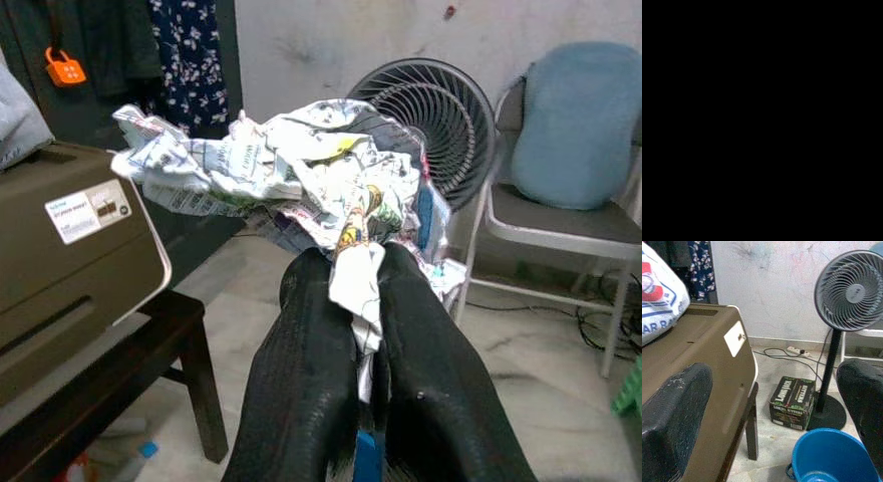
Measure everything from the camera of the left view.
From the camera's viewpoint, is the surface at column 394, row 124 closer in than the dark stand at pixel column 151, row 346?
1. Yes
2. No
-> 1
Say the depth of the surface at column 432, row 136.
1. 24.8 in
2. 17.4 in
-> 1
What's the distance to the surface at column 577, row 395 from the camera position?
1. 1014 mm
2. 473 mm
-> 1
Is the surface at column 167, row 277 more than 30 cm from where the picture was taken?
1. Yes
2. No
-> 1
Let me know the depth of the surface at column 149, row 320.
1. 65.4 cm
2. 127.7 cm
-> 1
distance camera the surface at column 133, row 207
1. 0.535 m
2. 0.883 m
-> 1
